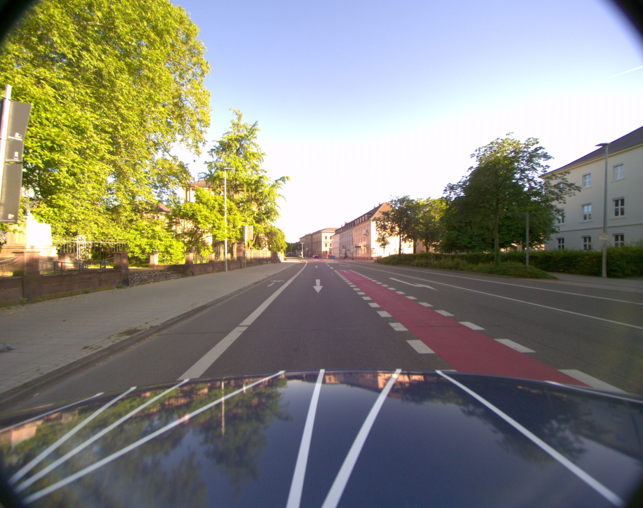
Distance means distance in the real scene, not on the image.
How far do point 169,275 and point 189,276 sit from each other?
112cm

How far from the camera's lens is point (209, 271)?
16671 mm

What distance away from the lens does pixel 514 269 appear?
15.3 metres

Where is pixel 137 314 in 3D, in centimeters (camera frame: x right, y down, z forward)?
(-498, 155, 608)

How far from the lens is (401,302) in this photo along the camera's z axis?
293 inches

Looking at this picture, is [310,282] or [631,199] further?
[631,199]

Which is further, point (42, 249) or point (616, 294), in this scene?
point (42, 249)

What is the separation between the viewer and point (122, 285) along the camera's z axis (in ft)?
30.5

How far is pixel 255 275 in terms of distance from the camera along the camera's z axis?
16.5 meters

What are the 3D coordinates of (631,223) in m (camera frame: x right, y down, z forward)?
(33.93, -3.58, 24.83)

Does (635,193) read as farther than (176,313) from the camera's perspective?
Yes

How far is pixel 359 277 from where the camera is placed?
15.3 meters

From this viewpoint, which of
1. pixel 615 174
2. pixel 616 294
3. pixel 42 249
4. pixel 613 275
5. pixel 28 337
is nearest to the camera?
pixel 28 337

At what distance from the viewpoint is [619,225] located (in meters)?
25.7

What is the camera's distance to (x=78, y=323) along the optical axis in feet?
17.1

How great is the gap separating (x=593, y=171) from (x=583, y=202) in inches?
146

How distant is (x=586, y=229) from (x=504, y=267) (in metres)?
25.2

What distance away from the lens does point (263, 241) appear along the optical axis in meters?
43.4

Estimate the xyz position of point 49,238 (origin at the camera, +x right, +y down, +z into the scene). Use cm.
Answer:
(-1474, -100, 1220)

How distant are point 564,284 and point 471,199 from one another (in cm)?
737

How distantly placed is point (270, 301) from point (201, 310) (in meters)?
2.20

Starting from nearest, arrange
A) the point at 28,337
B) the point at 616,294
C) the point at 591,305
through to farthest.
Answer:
the point at 28,337 < the point at 591,305 < the point at 616,294

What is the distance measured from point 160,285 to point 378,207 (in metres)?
66.3
